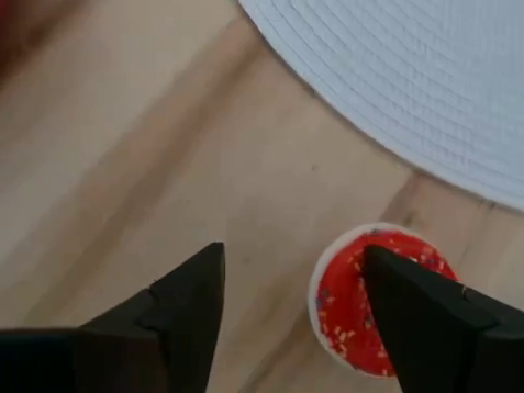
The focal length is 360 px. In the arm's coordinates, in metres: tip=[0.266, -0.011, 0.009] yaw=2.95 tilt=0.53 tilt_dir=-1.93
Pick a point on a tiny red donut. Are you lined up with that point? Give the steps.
Tiny red donut: at (345, 310)
Spot straight below the gripper: (287, 263)
Offset right in the image ~ 0.014 m
Offset up in the image ~ -0.015 m
Image right, in the arm's axes = (cos(yaw), sin(yaw)) = (cos(2.95), sin(2.95)) = (-0.982, 0.190)
Image up, in the arm's axes = (-sin(yaw), cos(yaw)) = (-0.190, -0.982)
Move = offset right * image right + offset up * image up = 0.014 * (-0.982, 0.190) + (-0.015) * (-0.190, -0.982) = (-0.011, 0.017) m
Target = tip + move = (0.266, -0.011) + (-0.011, 0.017) = (0.255, 0.006) m
Length of the move = sqrt((-0.011)**2 + 0.017**2) = 0.02025 m
Lined up (within 0.02 m)? 0.02025 >= 0.02, so no
